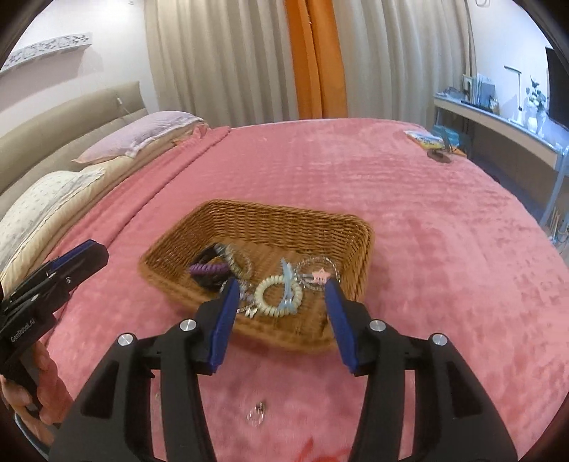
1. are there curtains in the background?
yes, there are
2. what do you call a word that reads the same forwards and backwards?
a palindrome
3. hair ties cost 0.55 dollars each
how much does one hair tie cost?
one hair tie costs 0.55 dollars.
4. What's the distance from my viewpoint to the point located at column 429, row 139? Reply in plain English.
Roughly 74.0 centimeters from the viewpoint.
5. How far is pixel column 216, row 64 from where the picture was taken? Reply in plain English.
Estimated at 146.4 centimeters.
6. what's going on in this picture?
a black gripper is held over a bed with a pinkish cover, where an open tray holds a few small accessories.
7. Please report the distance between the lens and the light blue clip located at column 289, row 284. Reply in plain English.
Looks like 24.8 centimeters.
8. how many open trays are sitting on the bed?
just one
